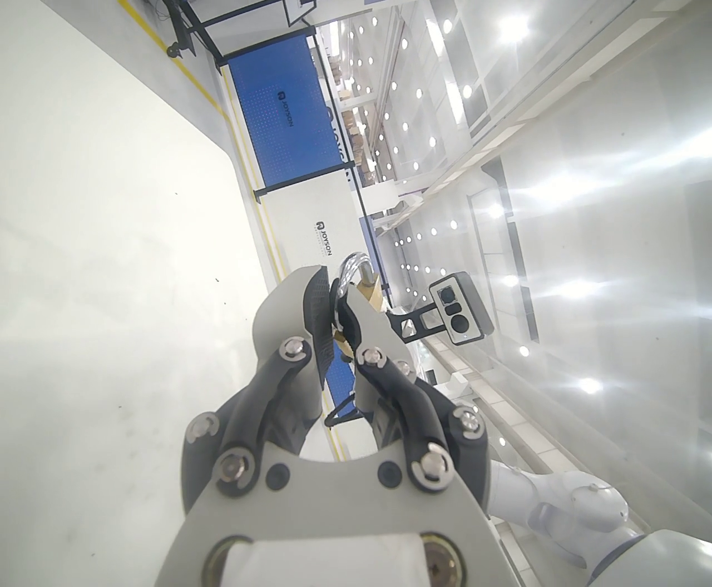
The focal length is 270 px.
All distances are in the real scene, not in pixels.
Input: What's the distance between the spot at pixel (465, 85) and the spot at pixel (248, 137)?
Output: about 349.6 centimeters
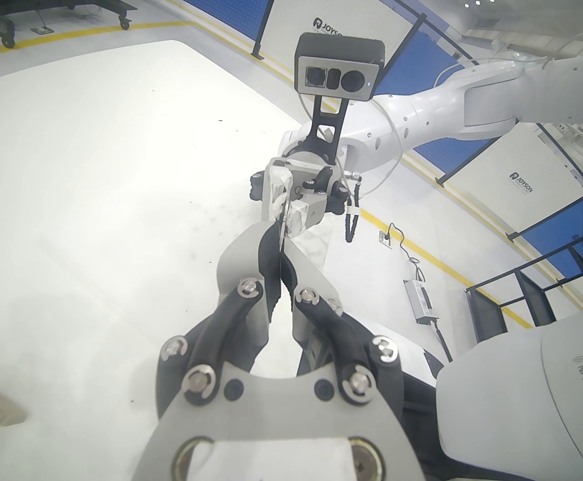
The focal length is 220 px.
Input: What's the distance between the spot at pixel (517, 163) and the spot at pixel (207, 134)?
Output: about 372.6 centimeters
